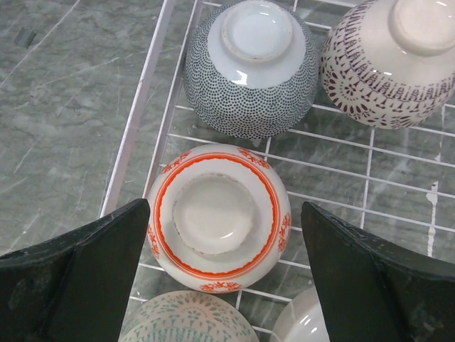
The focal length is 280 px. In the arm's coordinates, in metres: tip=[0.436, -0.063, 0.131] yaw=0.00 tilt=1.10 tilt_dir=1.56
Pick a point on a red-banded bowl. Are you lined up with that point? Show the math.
Red-banded bowl: at (218, 208)
Spot straight below the gripper: (229, 210)
Gap right in the picture ≈ -0.006 m
Gap up in the picture ≈ 0.001 m
Picture right, in the arm's axes = (cos(yaw), sin(yaw)) = (cos(0.00), sin(0.00)) = (1.000, 0.000)
Picture up, in the arm's axes = (-sin(yaw), cos(yaw)) = (0.000, 1.000)
Move = gap right · picture right + gap up · picture up = -0.006 · (1.000, 0.000) + 0.001 · (0.000, 1.000) = (-0.006, 0.001) m
Target = tip + move = (0.436, -0.063) + (-0.006, 0.001) = (0.430, -0.062) m
Distance to move = √((-0.006)² + 0.001²) = 0.006 m
Lined up (within 0.02 m)? 0.006 < 0.02, so yes
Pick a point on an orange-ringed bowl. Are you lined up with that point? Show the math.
Orange-ringed bowl: at (214, 223)
Spot straight below the gripper: (229, 210)
Gap right in the picture ≈ -0.009 m
Gap up in the picture ≈ -0.007 m
Picture right, in the arm's axes = (cos(yaw), sin(yaw)) = (cos(0.00), sin(0.00)) = (1.000, 0.000)
Picture up, in the arm's axes = (-sin(yaw), cos(yaw)) = (0.000, 1.000)
Move = gap right · picture right + gap up · picture up = -0.009 · (1.000, 0.000) + (-0.007) · (0.000, 1.000) = (-0.009, -0.007) m
Target = tip + move = (0.436, -0.063) + (-0.009, -0.007) = (0.427, -0.070) m
Distance to move = √((-0.009)² + (-0.007)²) = 0.011 m
Lined up (within 0.02 m)? 0.011 < 0.02, so yes
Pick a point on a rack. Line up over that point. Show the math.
Rack: at (166, 117)
Spot straight below the gripper: (229, 210)
Gap right in the picture ≈ -0.052 m
Gap up in the picture ≈ 0.081 m
Picture right, in the arm's axes = (cos(yaw), sin(yaw)) = (cos(0.00), sin(0.00)) = (1.000, 0.000)
Picture up, in the arm's axes = (-sin(yaw), cos(yaw)) = (0.000, 1.000)
Move = gap right · picture right + gap up · picture up = -0.052 · (1.000, 0.000) + 0.081 · (0.000, 1.000) = (-0.052, 0.081) m
Target = tip + move = (0.436, -0.063) + (-0.052, 0.081) = (0.384, 0.018) m
Distance to move = √((-0.052)² + 0.081²) = 0.096 m
Already lined up (within 0.02 m)? 0.096 ≥ 0.02, so no
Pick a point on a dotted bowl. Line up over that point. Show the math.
Dotted bowl: at (250, 68)
Spot straight below the gripper: (229, 210)
Gap right in the picture ≈ 0.014 m
Gap up in the picture ≈ 0.096 m
Picture right, in the arm's axes = (cos(yaw), sin(yaw)) = (cos(0.00), sin(0.00)) = (1.000, 0.000)
Picture up, in the arm's axes = (-sin(yaw), cos(yaw)) = (0.000, 1.000)
Move = gap right · picture right + gap up · picture up = 0.014 · (1.000, 0.000) + 0.096 · (0.000, 1.000) = (0.014, 0.096) m
Target = tip + move = (0.436, -0.063) + (0.014, 0.096) = (0.450, 0.033) m
Distance to move = √(0.014² + 0.096²) = 0.097 m
Already lined up (within 0.02 m)? 0.097 ≥ 0.02, so no
